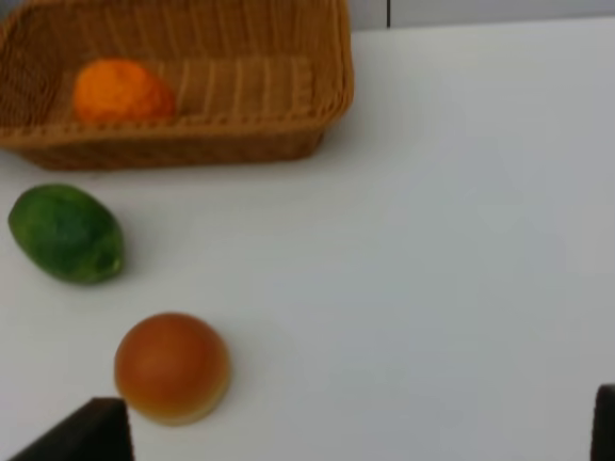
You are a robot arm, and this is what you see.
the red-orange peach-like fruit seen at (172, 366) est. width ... 6.7 centimetres.
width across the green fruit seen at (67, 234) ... 5.7 centimetres.
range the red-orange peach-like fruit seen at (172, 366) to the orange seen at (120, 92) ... 21.9 centimetres.
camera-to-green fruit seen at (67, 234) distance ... 42.3 centimetres.
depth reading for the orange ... 47.2 centimetres.
